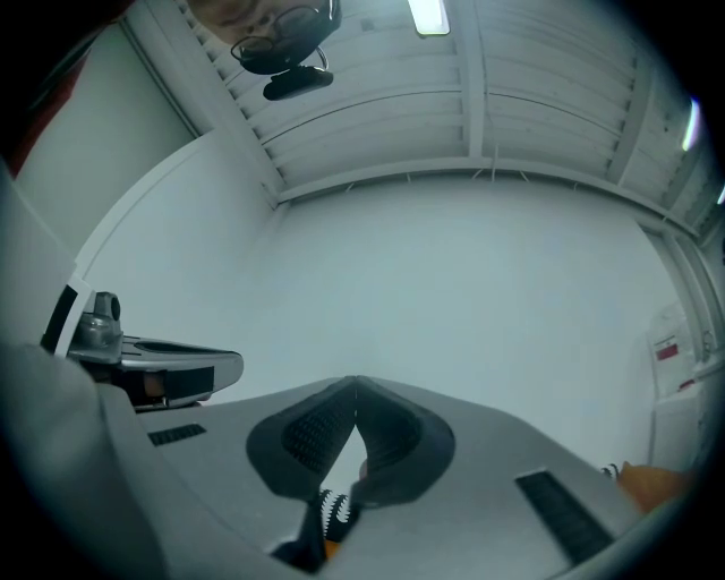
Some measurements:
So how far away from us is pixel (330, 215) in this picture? I'd say 1259 mm.
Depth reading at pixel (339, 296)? Maybe 876 mm.
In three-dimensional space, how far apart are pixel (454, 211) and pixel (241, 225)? About 1582 mm apart.
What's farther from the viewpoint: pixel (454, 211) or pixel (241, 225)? That's pixel (241, 225).
